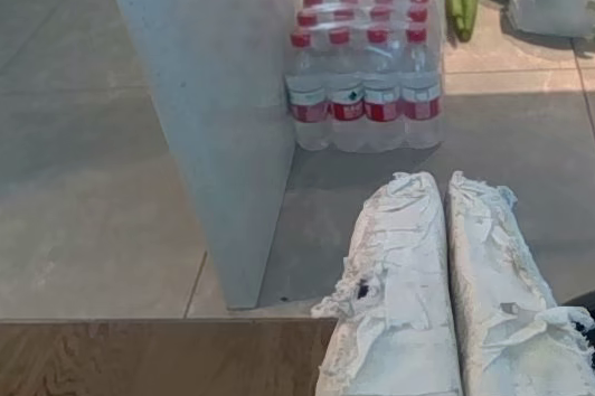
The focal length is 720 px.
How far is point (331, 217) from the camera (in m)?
1.151
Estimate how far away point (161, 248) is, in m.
1.133
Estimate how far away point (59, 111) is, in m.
1.461
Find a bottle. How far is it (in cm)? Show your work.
Location: (422, 90)
Opposite edges: (421, 27), (421, 148)
Size in the image = 148 − 27 = 121 px
True size ≈ 20.3 cm
Distance = focal length × true size ÷ size in the image = 720 × 20.3 ÷ 121 = 120.8 cm
